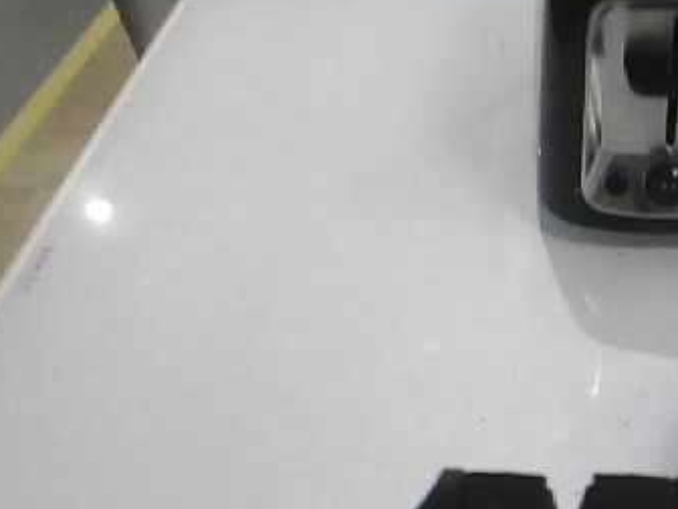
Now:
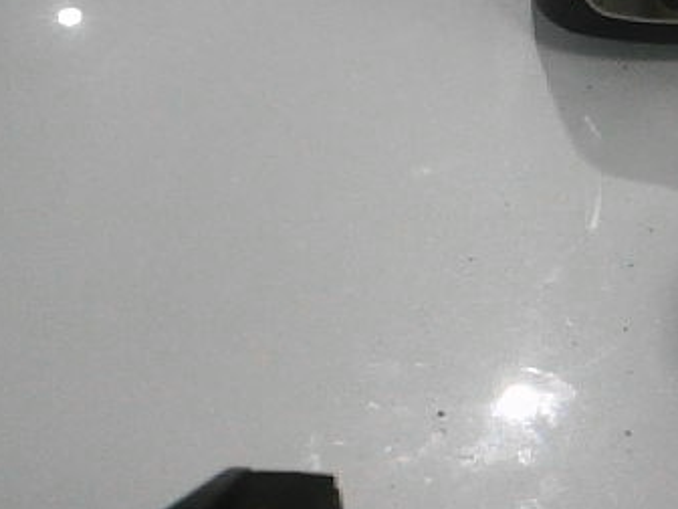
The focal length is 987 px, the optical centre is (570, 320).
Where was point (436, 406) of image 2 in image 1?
out of view
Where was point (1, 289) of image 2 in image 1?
[62, 450]
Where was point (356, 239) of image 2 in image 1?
[381, 403]
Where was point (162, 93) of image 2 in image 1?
[213, 279]
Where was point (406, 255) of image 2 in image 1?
[426, 417]
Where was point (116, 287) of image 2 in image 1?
[165, 447]
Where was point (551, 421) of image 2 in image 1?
out of view
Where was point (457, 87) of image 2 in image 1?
[472, 272]
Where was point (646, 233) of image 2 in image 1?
[641, 396]
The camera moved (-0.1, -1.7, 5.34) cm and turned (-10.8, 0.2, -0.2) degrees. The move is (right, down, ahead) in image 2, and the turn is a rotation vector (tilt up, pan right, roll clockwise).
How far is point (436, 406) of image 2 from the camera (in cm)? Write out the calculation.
Match in image 1: out of view, so can't triangulate
Depth ≈ 41.4 cm
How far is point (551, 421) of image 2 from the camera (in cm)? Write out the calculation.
Match in image 1: out of view, so can't triangulate
Depth ≈ 41.0 cm
